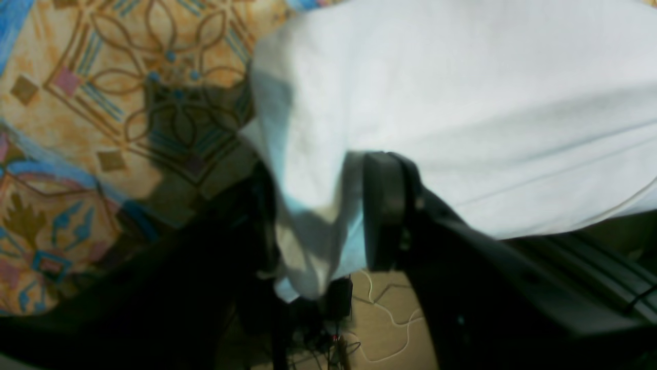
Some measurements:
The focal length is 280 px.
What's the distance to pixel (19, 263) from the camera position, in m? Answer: 0.103
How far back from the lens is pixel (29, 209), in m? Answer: 0.096
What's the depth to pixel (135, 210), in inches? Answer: 4.1
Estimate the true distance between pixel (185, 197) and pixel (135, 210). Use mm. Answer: 18
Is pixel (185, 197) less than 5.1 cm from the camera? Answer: No
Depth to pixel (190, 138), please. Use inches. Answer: 3.8
